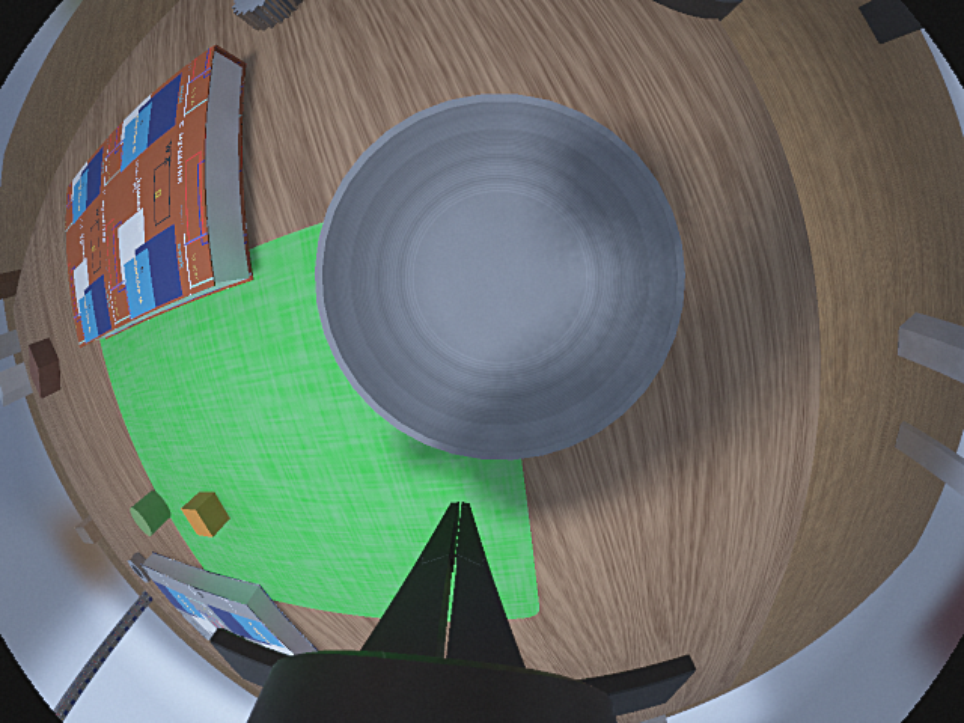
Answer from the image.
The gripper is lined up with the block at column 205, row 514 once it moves 18 centimetres left and 5 centimetres down.
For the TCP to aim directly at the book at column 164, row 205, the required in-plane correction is 14 centimetres left and 14 centimetres up.
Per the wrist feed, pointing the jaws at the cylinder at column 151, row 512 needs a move down.
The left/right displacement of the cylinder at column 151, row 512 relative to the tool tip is 27 centimetres left.
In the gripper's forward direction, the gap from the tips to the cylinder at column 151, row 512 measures 2 centimetres.
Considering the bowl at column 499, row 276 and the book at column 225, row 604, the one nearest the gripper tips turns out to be the bowl.
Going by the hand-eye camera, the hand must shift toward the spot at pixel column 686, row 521 down.
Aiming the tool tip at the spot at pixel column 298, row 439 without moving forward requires 9 centimetres left and 2 centimetres up.
